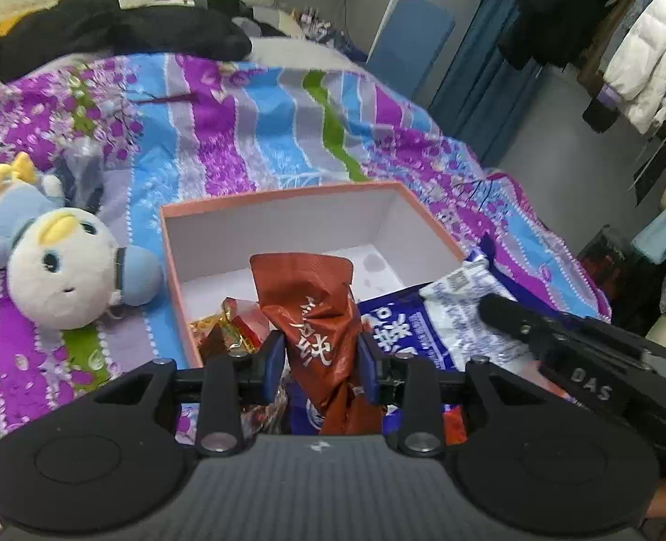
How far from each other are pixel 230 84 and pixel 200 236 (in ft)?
1.200

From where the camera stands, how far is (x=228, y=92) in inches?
21.09

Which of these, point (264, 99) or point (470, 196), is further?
point (470, 196)

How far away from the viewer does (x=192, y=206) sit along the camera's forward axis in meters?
0.313

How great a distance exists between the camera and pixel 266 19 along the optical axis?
1173mm

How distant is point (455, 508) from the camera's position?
43 mm

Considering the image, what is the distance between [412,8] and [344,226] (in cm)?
153.2

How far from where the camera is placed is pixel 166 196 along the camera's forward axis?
43.5cm

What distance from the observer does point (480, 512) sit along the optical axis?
0.041 m

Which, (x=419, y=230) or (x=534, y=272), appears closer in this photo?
(x=419, y=230)

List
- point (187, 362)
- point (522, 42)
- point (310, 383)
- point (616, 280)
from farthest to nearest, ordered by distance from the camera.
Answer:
point (616, 280) > point (522, 42) > point (187, 362) > point (310, 383)

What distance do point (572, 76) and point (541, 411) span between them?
2.257 m

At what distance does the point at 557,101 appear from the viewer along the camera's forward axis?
5.257 ft

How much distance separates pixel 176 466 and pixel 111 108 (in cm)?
54.8

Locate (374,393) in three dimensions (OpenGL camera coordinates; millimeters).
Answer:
(13, -39, -105)

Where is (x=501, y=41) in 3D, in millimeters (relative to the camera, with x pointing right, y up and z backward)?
(669, 884, -1007)

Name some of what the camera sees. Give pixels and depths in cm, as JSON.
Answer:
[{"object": "plush toy", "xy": [64, 270], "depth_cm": 24.5}, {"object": "striped bedspread", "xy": [249, 122], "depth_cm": 56.3}, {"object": "reddish-brown snack pouch", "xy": [311, 311], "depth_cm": 15.3}, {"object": "orange box", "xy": [276, 198], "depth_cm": 36.3}]

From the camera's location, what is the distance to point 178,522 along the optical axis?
3.8 cm
